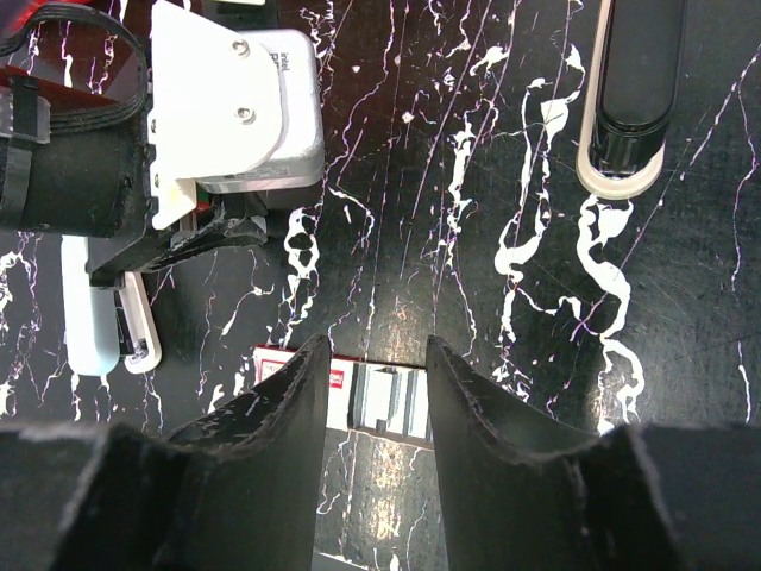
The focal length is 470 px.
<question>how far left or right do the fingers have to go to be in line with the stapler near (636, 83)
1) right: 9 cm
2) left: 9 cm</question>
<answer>1</answer>
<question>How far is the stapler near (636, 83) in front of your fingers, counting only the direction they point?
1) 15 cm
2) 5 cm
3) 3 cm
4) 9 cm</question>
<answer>4</answer>
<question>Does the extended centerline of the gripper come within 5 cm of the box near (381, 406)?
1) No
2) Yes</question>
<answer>1</answer>
